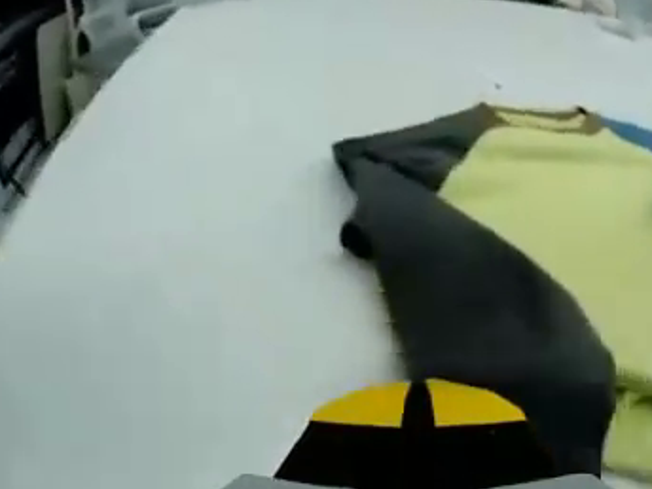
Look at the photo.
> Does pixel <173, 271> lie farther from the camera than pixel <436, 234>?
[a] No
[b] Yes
[b] Yes
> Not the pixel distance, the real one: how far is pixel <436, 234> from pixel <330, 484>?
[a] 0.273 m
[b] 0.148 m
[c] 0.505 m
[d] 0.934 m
[b] 0.148 m
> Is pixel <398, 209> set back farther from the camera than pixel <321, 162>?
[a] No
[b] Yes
[a] No
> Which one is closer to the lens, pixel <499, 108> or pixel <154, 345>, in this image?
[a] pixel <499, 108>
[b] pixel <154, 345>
[b] pixel <154, 345>
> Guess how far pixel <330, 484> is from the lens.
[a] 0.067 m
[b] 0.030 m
[a] 0.067 m
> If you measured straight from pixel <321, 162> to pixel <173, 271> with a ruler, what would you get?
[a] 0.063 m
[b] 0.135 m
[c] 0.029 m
[b] 0.135 m
